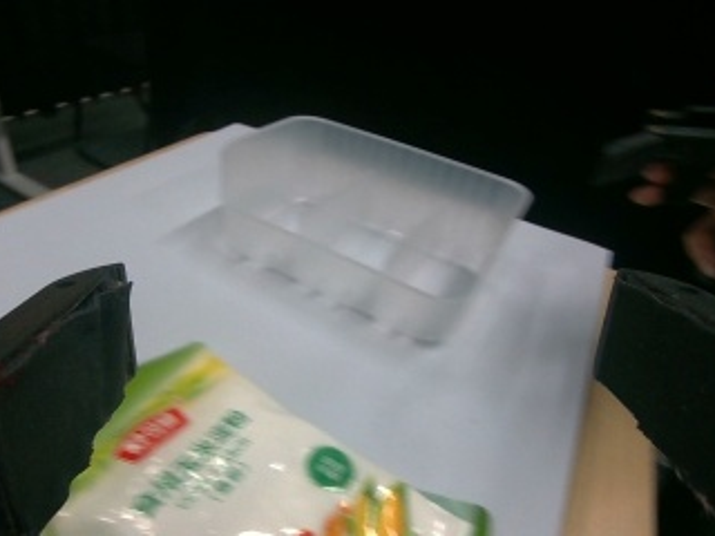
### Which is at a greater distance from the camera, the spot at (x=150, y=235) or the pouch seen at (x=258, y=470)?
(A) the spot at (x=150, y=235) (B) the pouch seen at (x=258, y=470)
(A) the spot at (x=150, y=235)

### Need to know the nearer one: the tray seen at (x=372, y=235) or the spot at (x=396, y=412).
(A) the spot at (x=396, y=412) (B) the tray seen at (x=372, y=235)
(A) the spot at (x=396, y=412)

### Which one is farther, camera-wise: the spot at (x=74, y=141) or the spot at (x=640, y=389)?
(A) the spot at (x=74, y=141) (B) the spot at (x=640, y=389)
(A) the spot at (x=74, y=141)

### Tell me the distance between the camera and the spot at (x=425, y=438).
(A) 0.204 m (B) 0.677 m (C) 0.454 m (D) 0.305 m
(D) 0.305 m

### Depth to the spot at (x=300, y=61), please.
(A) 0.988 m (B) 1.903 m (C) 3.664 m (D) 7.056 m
(A) 0.988 m

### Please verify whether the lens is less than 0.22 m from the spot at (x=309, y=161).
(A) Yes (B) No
(B) No

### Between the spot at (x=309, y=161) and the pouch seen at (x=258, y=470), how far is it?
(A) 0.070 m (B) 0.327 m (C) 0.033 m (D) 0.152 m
(B) 0.327 m

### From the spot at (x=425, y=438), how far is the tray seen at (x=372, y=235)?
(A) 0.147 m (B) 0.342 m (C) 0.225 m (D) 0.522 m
(C) 0.225 m

